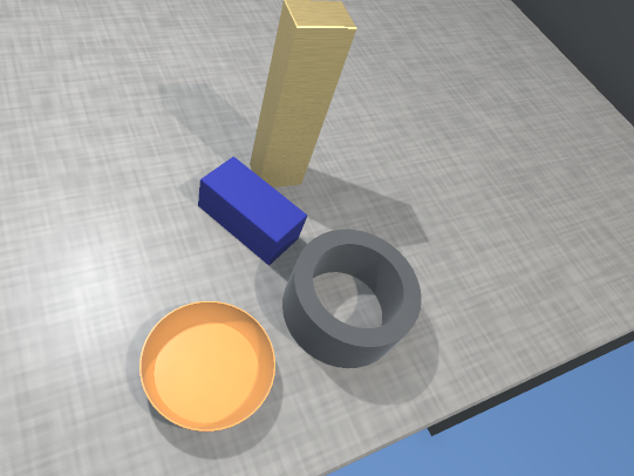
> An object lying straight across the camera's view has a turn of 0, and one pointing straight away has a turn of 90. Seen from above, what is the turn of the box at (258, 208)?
Approx. 38°
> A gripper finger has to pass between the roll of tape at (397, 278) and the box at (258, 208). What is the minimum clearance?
Approx. 2.1 cm
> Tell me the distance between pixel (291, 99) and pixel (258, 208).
Approx. 9.4 cm
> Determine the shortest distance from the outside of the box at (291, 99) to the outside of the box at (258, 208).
Approx. 1.6 cm
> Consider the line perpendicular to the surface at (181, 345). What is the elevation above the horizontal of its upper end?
Approx. 90°
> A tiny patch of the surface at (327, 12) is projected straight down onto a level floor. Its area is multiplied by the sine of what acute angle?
Approx. 90°
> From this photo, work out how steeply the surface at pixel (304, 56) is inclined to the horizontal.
Approx. 90°
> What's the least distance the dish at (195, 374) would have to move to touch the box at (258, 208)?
Approx. 6.0 cm
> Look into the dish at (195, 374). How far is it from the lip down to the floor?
Approx. 1.9 cm
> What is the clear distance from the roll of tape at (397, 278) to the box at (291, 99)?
Approx. 8.8 cm
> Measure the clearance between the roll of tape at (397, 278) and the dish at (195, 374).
Approx. 2.6 cm
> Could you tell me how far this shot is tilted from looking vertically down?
Approx. 37°
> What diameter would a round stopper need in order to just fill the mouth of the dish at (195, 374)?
Approx. 9.6 cm
